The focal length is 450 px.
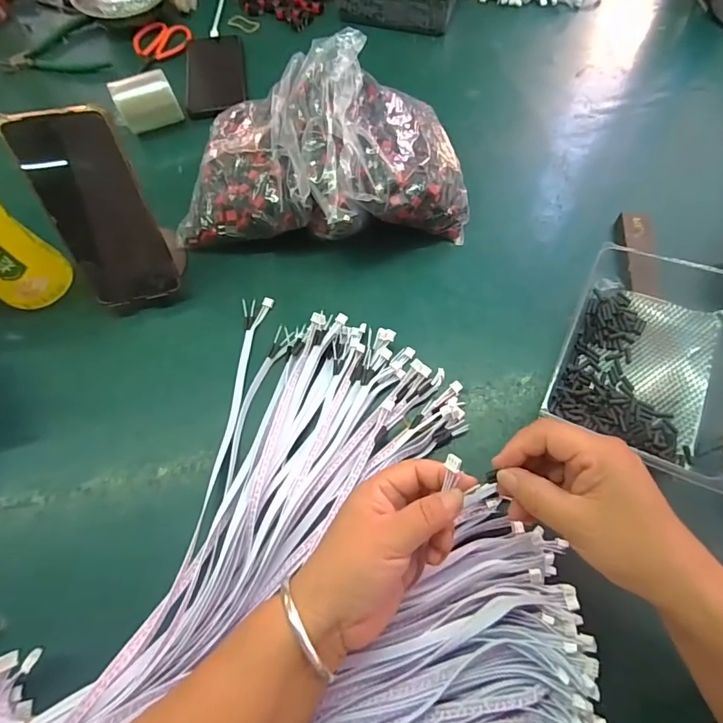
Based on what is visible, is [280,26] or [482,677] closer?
[482,677]

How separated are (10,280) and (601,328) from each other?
1.743 ft

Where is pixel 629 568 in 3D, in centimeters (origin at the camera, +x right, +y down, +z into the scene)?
(14.0, 10.6, 23.2)

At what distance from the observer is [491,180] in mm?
491

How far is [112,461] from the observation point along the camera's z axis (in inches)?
16.05

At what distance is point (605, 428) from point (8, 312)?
1.857ft

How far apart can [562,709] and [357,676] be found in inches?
5.15

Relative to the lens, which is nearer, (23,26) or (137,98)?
(137,98)

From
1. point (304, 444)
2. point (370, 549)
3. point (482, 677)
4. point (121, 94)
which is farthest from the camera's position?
point (121, 94)

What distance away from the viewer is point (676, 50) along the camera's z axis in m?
0.661

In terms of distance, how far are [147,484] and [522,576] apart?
0.298 meters

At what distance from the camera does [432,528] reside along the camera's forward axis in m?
0.281

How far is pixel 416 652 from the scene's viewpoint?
0.311 m

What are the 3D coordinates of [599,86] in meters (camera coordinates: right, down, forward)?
(0.309, -0.355, 0.527)

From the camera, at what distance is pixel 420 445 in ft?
1.245

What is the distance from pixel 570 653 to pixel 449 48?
69.4 centimetres

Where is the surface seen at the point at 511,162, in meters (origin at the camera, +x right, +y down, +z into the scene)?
(0.178, -0.235, 0.497)

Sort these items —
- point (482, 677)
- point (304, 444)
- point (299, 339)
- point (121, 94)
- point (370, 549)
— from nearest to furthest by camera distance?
point (370, 549), point (482, 677), point (304, 444), point (299, 339), point (121, 94)

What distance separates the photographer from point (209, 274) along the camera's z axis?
1.569 ft

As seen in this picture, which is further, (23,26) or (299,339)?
(23,26)

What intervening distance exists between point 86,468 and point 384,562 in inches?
10.76

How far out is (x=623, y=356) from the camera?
0.386 metres

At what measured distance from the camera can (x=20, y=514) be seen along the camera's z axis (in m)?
0.399
